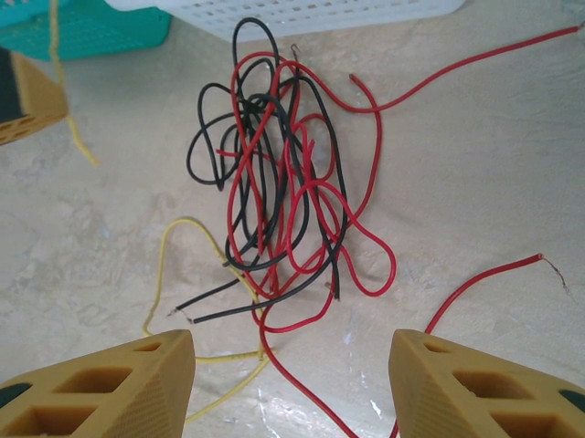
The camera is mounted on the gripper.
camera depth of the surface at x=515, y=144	21.6 cm
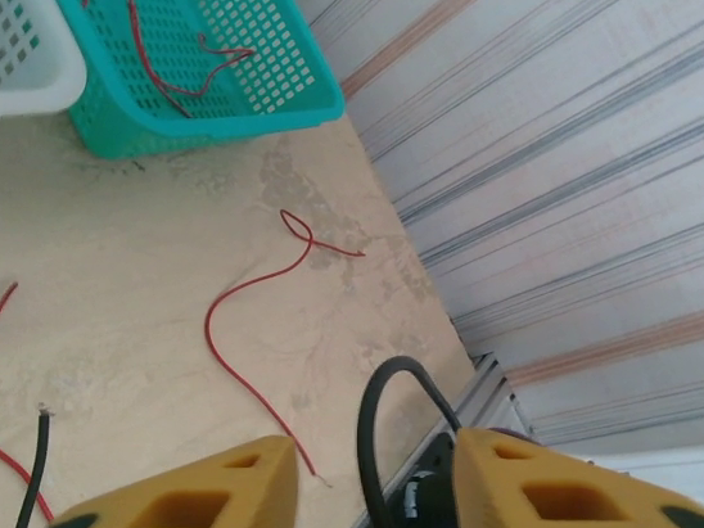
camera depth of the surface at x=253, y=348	45.2 cm
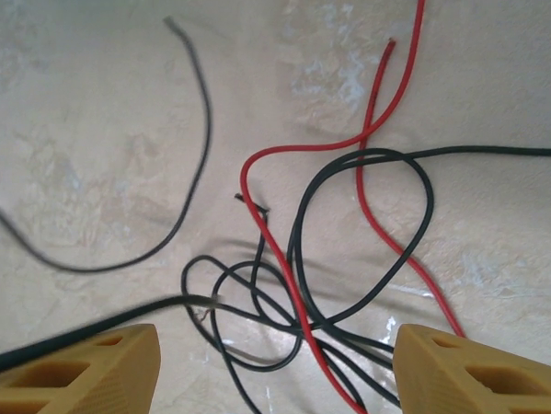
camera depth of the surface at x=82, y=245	28.0 cm
